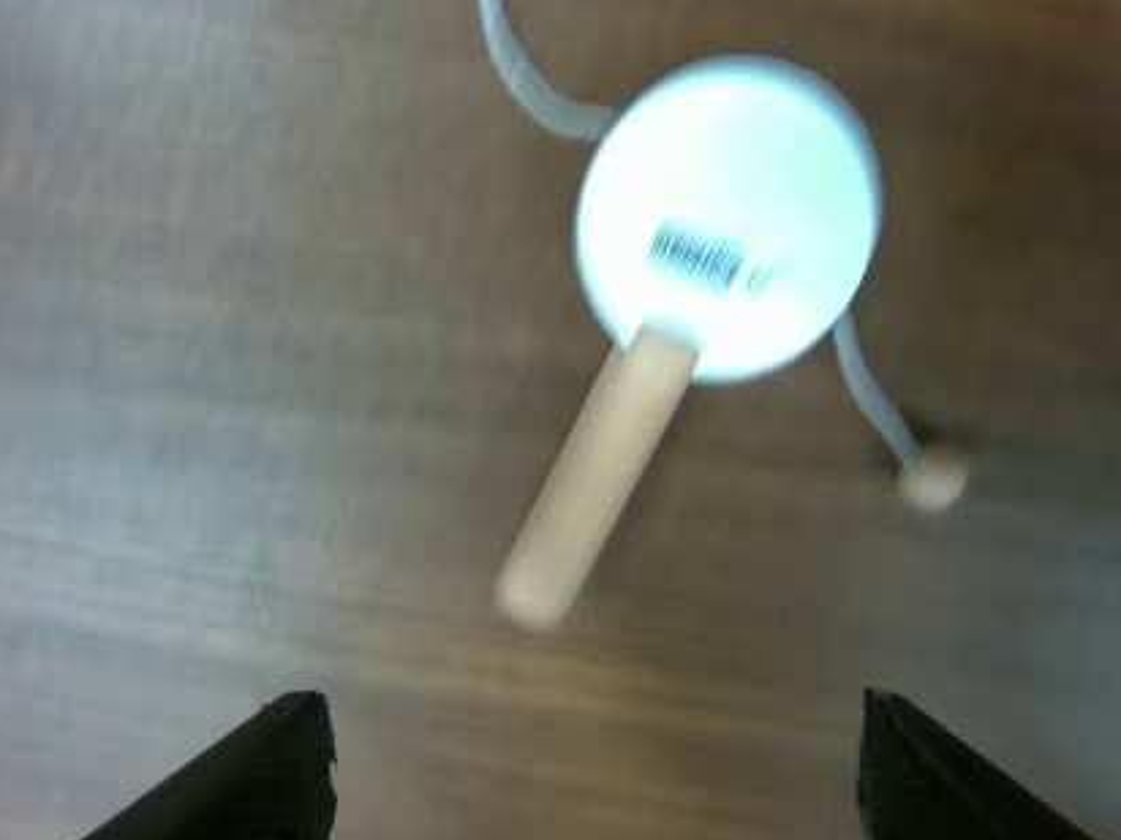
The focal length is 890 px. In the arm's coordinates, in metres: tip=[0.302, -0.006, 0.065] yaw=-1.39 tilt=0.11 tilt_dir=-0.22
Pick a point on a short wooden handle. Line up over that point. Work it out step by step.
Short wooden handle: at (643, 379)
Going straight down, the gripper lands at: (578, 490)
Offset right in the image ~ 0.011 m
Offset up in the image ~ 0.019 m
Image right, in the arm's axes = (cos(yaw), sin(yaw)) = (cos(-1.39), sin(-1.39)) = (0.180, -0.984)
Image up, in the arm's axes = (-sin(yaw), cos(yaw)) = (0.984, 0.180)
Move = offset right * image right + offset up * image up = 0.011 * (0.180, -0.984) + 0.019 * (0.984, 0.180) = (0.021, -0.007) m
Target = tip + move = (0.302, -0.006) + (0.021, -0.007) = (0.323, -0.013) m
Length of the move = sqrt(0.021**2 + (-0.007)**2) = 0.022 m
Already lined up (within 0.02 m)? 0.022 >= 0.02, so no
